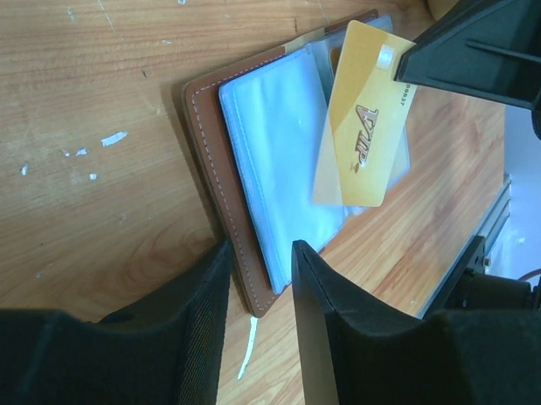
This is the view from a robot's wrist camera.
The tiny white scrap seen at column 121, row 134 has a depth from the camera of 12 cm.
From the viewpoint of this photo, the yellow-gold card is 18 cm away.
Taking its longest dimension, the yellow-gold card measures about 9 cm.
